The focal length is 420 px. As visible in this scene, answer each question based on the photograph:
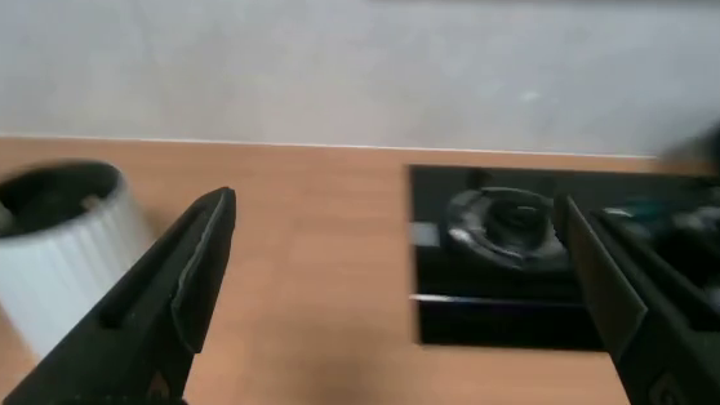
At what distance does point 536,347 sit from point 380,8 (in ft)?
1.94

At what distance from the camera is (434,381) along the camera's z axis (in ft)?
1.51

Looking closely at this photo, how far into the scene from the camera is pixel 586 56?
765 mm

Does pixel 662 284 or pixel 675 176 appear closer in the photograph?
pixel 662 284

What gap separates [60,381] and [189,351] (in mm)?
29

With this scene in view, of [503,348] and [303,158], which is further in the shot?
[303,158]

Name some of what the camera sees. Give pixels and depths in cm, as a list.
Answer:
- holder [45, 246]: 36.2 cm
- stove [510, 240]: 62.8 cm

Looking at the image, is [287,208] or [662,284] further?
[287,208]

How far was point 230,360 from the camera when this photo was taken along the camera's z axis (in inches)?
18.81

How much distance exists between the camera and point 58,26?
0.80 m

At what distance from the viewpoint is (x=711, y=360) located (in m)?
0.07

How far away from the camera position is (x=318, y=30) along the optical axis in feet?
2.52

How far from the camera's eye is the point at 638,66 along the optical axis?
2.527ft

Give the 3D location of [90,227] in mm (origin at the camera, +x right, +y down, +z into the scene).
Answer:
(-247, 23, 389)

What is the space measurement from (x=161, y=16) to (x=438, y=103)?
53.6 centimetres

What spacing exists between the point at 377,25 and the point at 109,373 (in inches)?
30.27

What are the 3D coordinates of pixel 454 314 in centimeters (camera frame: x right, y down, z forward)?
(12.1, 14.2, 53.3)

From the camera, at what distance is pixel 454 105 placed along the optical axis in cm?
83.6
